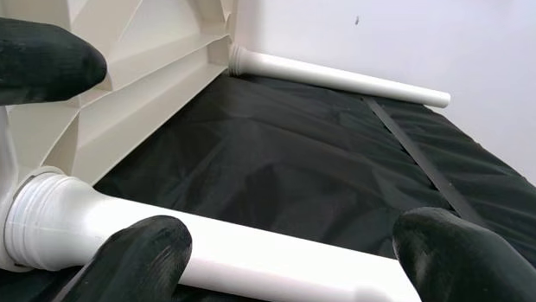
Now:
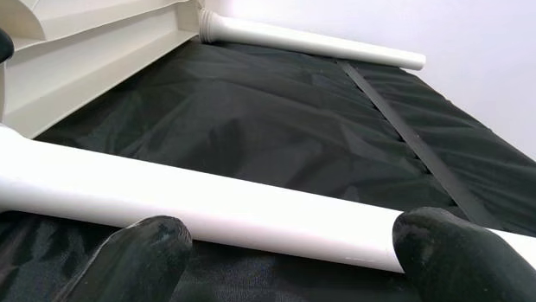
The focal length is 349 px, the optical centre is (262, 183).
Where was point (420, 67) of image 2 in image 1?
[445, 104]
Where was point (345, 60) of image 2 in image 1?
[370, 96]
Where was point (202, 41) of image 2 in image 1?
[230, 74]
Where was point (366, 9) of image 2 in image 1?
[392, 47]
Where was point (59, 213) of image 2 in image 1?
hidden
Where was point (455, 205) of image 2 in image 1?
hidden
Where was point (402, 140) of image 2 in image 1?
[435, 188]
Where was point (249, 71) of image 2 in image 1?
[278, 109]
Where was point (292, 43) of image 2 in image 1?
[319, 79]
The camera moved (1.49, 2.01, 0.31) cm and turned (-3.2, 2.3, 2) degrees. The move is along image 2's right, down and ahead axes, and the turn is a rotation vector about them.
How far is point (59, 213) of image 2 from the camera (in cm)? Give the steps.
Same point in image 1: hidden, so can't triangulate
Depth ≈ 15.1 cm
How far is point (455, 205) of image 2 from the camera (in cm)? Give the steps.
Same point in image 1: hidden, so can't triangulate
Depth ≈ 22.1 cm
